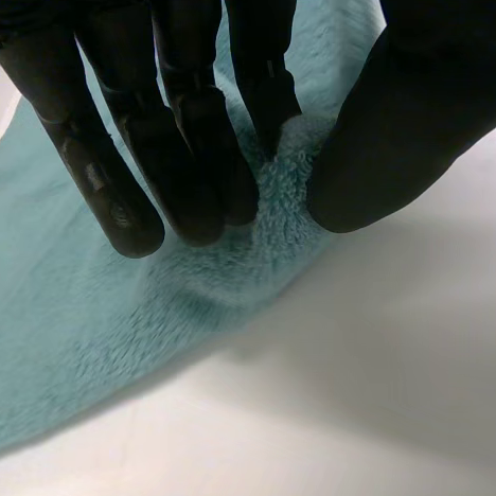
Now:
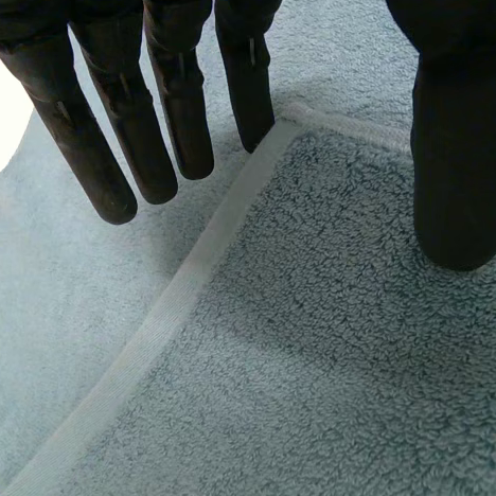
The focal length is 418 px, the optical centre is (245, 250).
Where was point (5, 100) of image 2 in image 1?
out of view
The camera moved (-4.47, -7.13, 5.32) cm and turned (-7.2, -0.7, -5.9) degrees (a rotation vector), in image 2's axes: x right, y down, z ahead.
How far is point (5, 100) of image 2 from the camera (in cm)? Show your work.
Match in image 1: out of view, so can't triangulate
Depth ~ 46.5 cm
